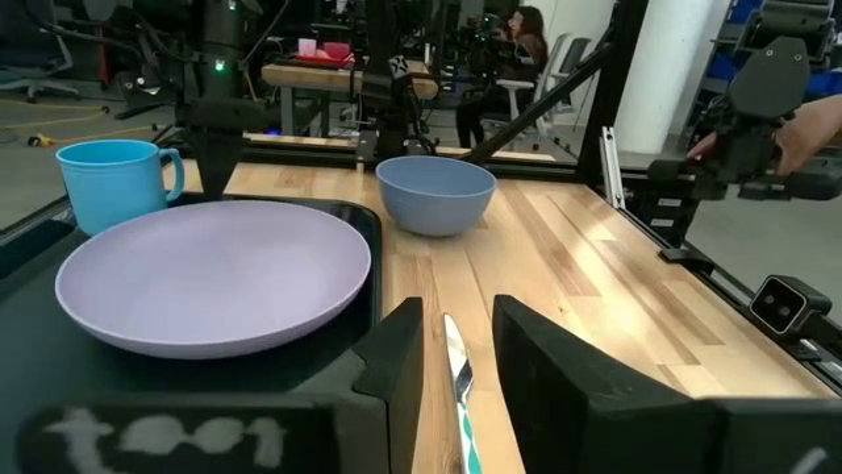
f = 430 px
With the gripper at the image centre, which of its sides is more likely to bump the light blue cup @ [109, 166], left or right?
Left.
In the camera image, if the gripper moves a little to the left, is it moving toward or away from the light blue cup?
Toward.
